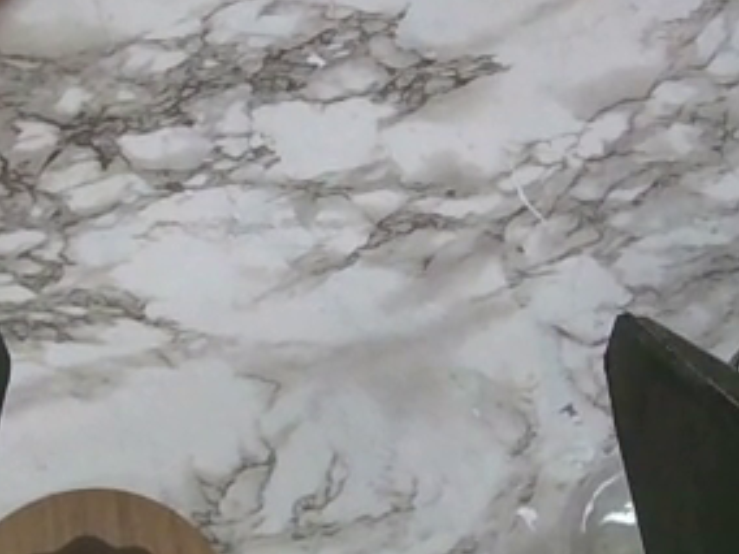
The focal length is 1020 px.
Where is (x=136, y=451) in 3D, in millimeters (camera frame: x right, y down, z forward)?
(-88, 65, 387)

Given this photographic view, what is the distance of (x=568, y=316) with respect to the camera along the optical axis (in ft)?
1.43

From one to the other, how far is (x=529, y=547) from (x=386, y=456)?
2.50 inches

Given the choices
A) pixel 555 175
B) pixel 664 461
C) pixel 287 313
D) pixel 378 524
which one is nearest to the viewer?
pixel 664 461

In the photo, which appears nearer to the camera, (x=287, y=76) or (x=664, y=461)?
(x=664, y=461)

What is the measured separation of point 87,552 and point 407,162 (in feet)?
0.70

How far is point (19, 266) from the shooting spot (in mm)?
411

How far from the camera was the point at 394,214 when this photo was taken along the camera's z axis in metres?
0.44

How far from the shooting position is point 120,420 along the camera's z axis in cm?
39.1

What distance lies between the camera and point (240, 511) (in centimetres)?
38.4

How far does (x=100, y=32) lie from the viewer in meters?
0.46

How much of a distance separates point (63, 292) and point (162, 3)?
0.15 m

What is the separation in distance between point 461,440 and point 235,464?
0.09 metres

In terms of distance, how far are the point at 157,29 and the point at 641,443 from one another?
0.38 meters

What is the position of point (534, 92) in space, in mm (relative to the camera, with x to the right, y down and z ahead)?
(78, -88, 482)

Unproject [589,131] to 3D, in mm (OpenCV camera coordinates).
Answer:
(103, -68, 477)

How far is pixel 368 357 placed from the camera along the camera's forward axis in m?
0.42

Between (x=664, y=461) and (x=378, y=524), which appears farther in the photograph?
(x=378, y=524)

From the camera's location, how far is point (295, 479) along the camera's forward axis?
1.284 ft

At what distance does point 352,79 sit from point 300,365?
5.61 inches

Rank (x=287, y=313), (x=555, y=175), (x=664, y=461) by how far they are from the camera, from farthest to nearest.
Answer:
(x=555, y=175)
(x=287, y=313)
(x=664, y=461)

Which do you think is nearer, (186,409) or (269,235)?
(186,409)

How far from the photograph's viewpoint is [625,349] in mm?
143
